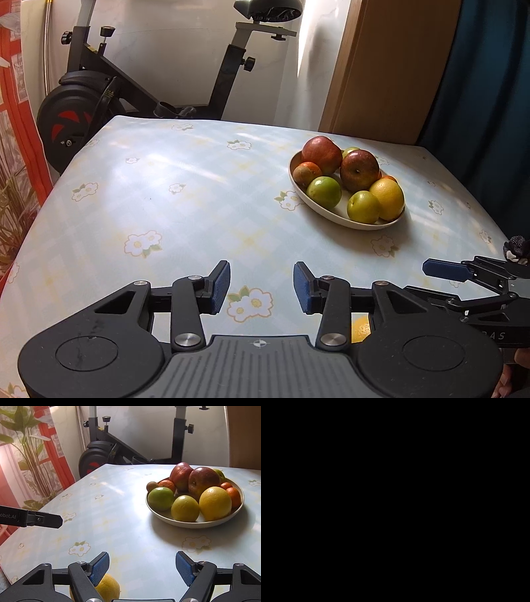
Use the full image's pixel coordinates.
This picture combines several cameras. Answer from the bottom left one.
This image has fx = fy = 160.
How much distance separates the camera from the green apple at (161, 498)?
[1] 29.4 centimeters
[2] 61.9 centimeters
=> [1]
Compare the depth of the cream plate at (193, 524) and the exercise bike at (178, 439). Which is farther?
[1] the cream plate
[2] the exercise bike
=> [2]
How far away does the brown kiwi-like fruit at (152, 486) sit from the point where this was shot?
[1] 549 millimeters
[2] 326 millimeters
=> [2]
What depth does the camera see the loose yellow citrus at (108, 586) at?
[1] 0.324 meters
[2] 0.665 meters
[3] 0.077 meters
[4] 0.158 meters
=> [4]
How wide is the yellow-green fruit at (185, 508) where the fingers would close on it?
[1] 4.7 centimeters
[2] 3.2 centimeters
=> [1]
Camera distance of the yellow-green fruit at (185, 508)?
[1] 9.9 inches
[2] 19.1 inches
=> [1]
